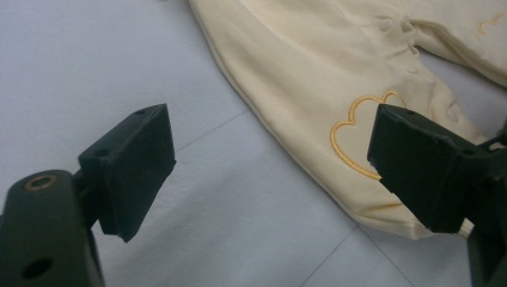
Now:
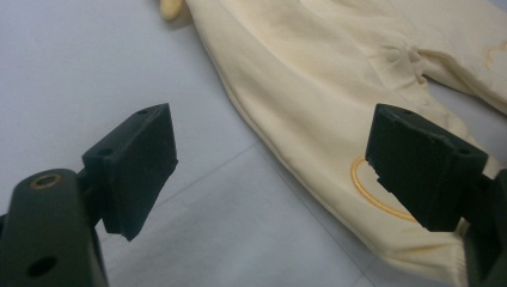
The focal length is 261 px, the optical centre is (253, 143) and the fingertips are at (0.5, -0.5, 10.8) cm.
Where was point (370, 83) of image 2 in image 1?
[357, 52]
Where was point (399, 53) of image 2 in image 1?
[392, 22]
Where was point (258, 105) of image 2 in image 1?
[245, 71]
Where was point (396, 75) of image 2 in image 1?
[388, 43]
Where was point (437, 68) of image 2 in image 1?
[429, 38]
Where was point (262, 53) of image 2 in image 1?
[253, 21]
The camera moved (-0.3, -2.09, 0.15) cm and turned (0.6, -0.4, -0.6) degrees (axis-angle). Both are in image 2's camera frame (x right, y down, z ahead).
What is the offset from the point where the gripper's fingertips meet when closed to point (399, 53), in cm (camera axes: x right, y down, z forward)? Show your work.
In image 1: (392, 22)
Lens distortion: small
Corrected for the turn = (392, 22) rotated by (-0.6, 0.4, 0.6) degrees = (395, 26)
Parallax in y = 26 - 53 = -27 px
Pixels from centre = 26 - 143 = -117 px
Depth = (focal length * move down - pixels from centre * move ahead) / parallax = (261 * (-2.09) - (-117) * 0.15) / (-27) = (-545.49 - (-17.55)) / (-27) = -527.94 / (-27) = 19.6 cm
Right of the camera ≈ 11.2 cm
Down from the camera ≈ -6.9 cm
From the fingertips = (right, down, depth) - fingertips = (11.2, -6.9, 19.6) - (0.5, -0.5, 10.8) = (10.7, -6.4, 8.8) cm
Between the fingers? no
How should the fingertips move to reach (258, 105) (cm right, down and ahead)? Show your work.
In image 1: (245, 71)
Lens distortion: small
Corrected for the turn = (245, 71) rotated by (-0.6, 0.4, 0.6) degrees = (248, 74)
Parallax in y = 74 - 105 = -31 px
Pixels from centre = 74 - 143 = -69 px
Depth = (focal length * move down - pixels from centre * move ahead) / parallax = (261 * (-2.09) - (-69) * 0.15) / (-31) = (-545.49 - (-10.35)) / (-31) = -535.14 / (-31) = 17.3 cm
Right of the camera = (x - centre x) * depth / focal length = (258 - 253) * 17.3 / 261 = 0.3 cm
Down from the camera = (y - centre y) * depth / focal length = (105 - 143) * 17.3 / 261 = -2.5 cm
From the fingertips = (right, down, depth) - fingertips = (0.3, -2.5, 17.3) - (0.5, -0.5, 10.8) = (-0.2, -2.0, 6.5) cm
Between the fingers? no
